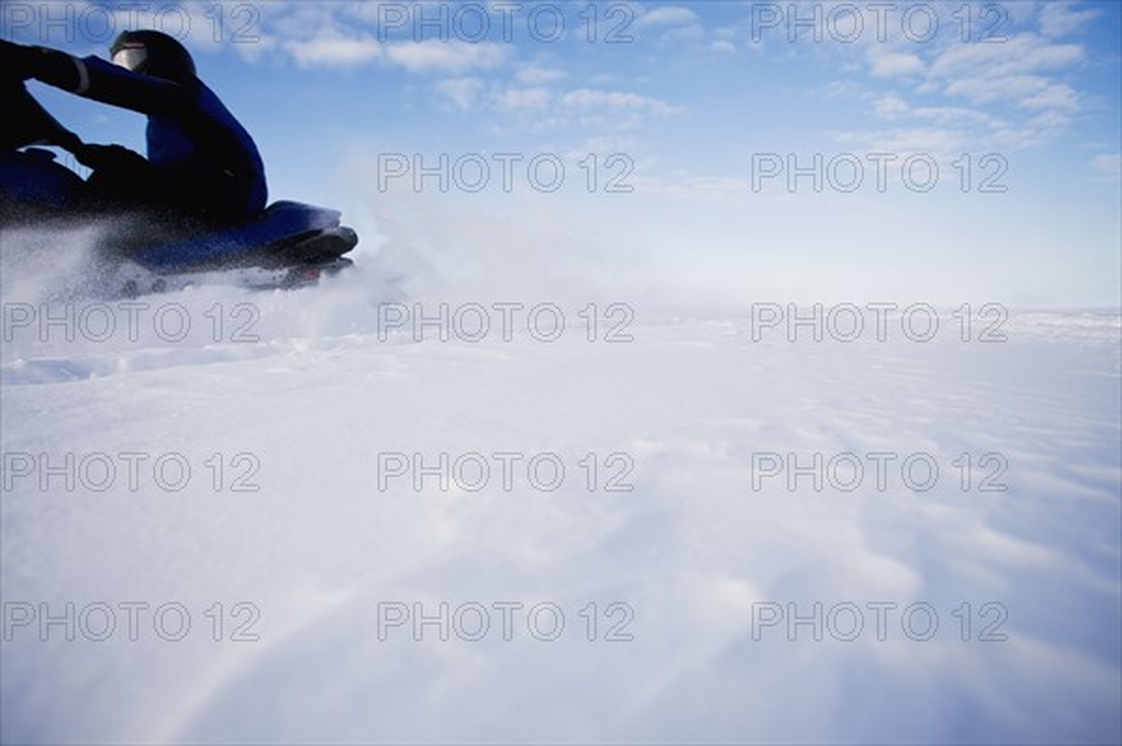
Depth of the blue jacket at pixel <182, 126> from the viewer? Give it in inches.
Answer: 83.0
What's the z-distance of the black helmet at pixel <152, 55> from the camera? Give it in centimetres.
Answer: 204.1
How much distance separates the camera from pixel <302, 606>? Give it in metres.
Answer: 0.802
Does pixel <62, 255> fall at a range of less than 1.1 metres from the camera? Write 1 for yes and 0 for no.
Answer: 0
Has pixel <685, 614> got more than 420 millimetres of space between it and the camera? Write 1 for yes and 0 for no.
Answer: 1
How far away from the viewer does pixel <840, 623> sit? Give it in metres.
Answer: 0.809
